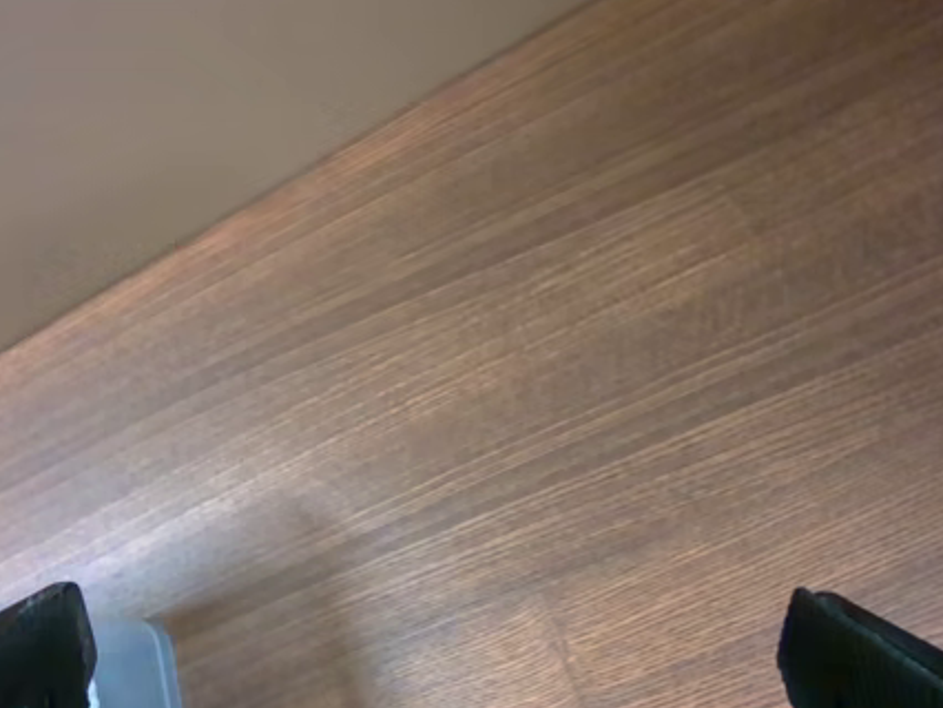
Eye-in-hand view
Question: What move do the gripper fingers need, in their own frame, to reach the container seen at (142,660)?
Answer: Go 6.6 in left, 9.2 in down and 8.1 in forward.

